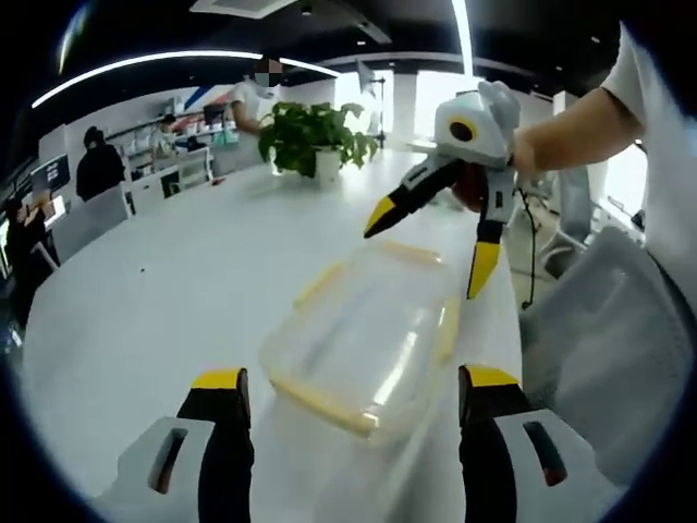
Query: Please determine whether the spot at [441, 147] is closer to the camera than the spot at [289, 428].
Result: No
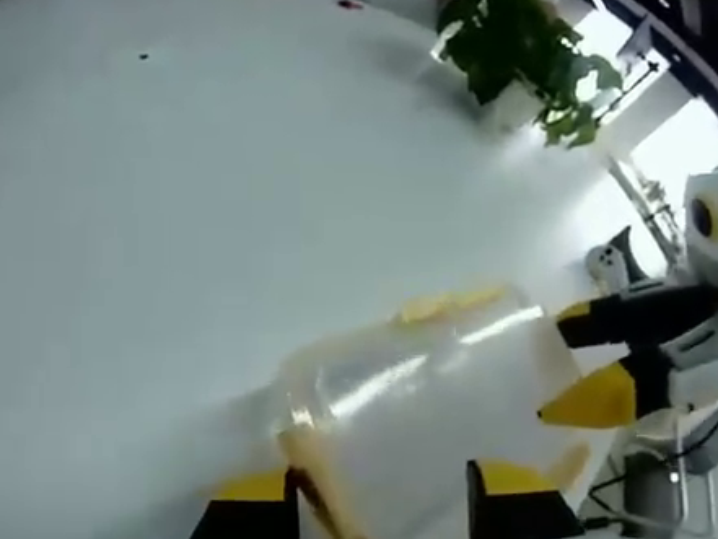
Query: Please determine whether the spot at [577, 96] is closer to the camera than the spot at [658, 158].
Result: Yes
